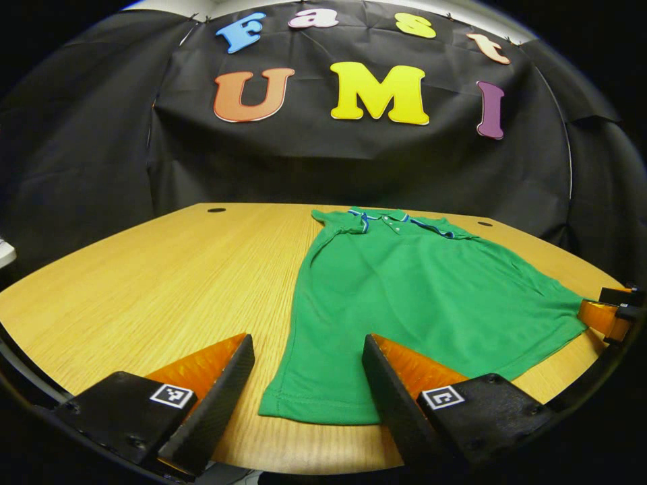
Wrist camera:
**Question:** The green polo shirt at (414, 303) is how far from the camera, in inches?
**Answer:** 8 in.

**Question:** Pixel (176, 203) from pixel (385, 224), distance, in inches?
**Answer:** 31 in.

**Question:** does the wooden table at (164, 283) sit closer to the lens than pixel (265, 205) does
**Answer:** Yes.

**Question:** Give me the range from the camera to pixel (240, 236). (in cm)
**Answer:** 38 cm.

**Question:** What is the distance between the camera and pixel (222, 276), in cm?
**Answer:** 25 cm.

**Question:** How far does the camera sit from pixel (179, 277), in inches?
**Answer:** 9 in.

